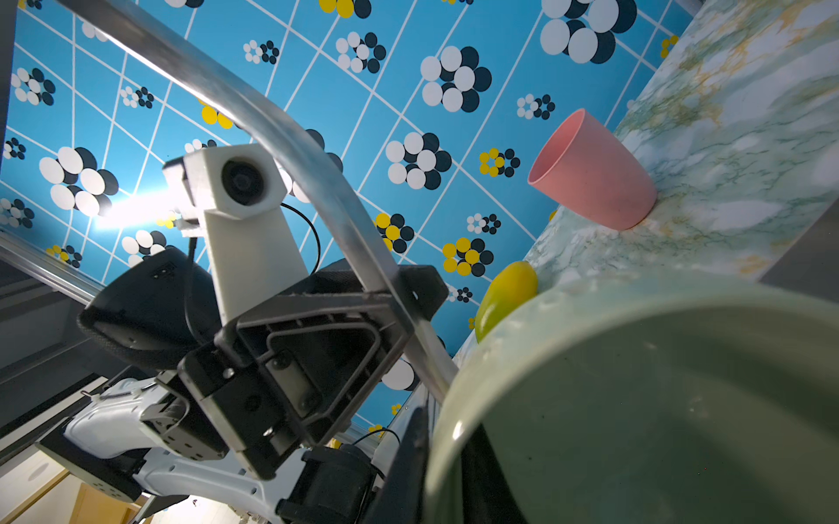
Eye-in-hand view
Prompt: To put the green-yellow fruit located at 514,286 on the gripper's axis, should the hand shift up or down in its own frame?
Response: down

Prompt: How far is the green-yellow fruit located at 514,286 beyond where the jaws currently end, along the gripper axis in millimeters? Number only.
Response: 257

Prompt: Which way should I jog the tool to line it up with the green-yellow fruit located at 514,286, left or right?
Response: right

